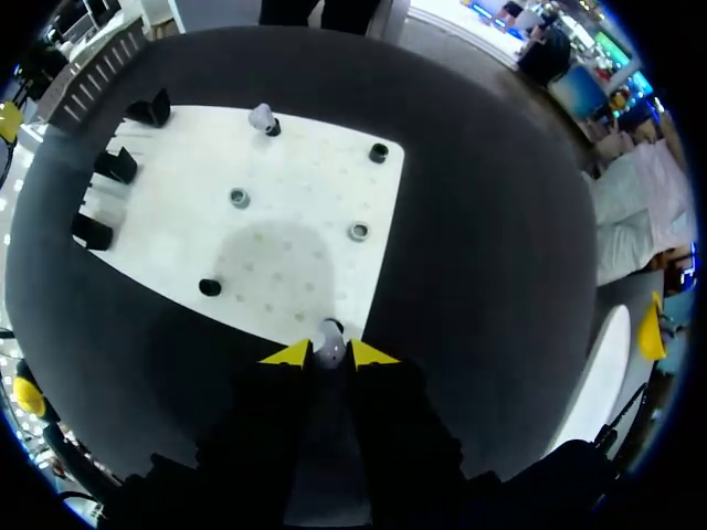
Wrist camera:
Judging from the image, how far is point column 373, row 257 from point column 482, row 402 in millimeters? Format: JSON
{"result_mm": 158}

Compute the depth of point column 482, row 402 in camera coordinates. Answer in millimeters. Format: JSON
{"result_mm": 143}

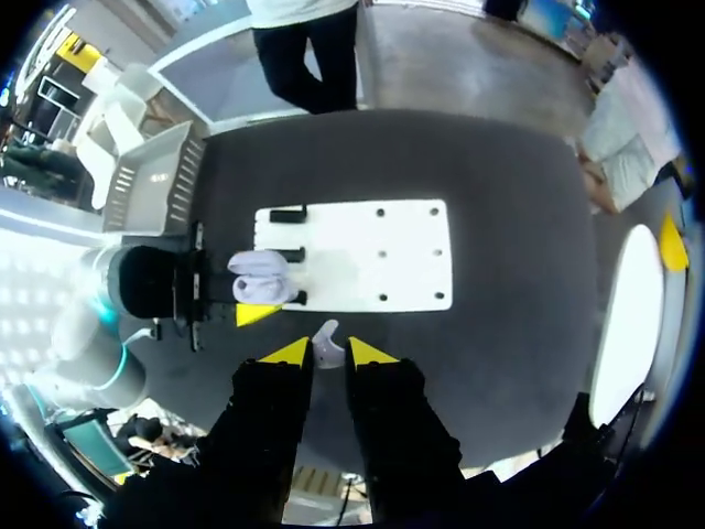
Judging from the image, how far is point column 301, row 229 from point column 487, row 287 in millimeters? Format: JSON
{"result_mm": 294}

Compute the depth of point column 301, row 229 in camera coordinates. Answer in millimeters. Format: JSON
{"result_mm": 347}

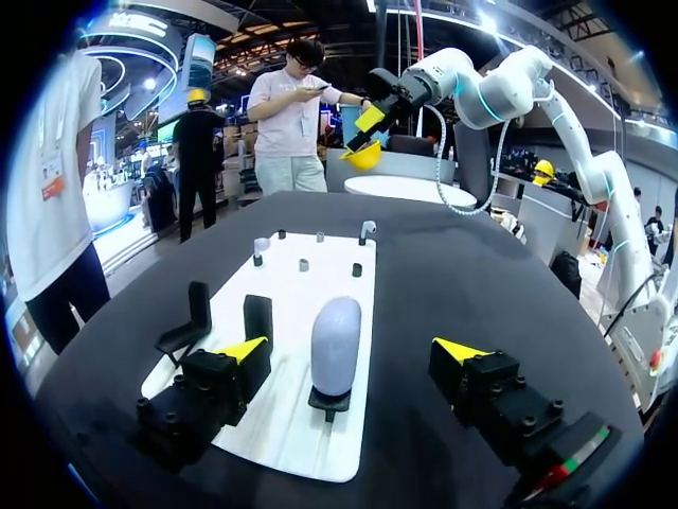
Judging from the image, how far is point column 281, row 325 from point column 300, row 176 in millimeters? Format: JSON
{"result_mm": 1071}

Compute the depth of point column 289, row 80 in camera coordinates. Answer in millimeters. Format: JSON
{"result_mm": 868}

